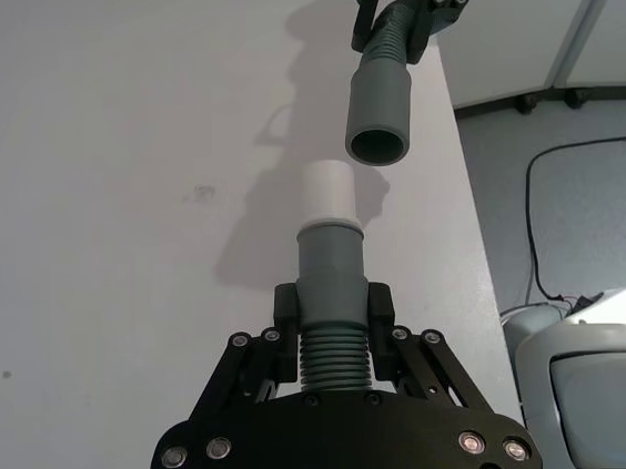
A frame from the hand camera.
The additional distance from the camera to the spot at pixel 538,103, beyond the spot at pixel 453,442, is 130.2 centimetres.
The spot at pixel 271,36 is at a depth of 38.6 centimetres.
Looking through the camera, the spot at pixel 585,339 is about 69.7 centimetres away.
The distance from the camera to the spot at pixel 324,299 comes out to 16.0 centimetres.
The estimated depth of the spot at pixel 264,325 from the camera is 27.8 centimetres.
